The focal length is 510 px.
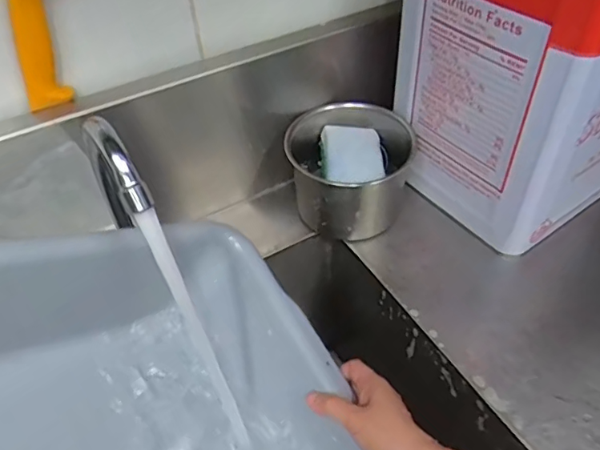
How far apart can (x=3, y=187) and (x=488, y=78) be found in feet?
1.546

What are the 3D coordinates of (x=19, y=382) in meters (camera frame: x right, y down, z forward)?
(-0.256, 0.144, 0.477)

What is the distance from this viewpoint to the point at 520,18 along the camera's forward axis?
44.5 cm

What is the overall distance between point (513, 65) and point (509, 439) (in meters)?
0.359

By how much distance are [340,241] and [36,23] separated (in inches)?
15.71

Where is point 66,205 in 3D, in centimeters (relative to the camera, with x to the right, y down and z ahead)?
(-23.2, -2.0, 51.8)

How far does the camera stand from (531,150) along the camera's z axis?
20.28 inches

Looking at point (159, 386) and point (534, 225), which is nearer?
point (159, 386)

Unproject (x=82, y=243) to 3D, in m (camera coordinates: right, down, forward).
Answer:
(-0.187, 0.016, 0.447)

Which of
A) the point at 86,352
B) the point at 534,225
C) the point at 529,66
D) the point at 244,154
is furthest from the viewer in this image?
the point at 244,154

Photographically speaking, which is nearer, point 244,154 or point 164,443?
point 164,443

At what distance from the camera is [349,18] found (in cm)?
67.6

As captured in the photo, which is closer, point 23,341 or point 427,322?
point 23,341

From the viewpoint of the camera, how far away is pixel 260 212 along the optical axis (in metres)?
0.730

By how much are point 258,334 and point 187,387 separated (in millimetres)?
92

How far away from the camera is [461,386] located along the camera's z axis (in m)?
0.529

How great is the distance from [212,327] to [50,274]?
0.170 m

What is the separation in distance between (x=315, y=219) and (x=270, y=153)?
10.6cm

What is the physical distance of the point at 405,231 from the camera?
0.645m

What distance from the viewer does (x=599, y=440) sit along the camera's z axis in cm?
46.7

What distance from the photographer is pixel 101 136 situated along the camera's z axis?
0.377 meters

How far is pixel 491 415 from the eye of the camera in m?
0.499

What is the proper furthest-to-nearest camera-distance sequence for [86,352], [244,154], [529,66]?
[244,154] → [86,352] → [529,66]
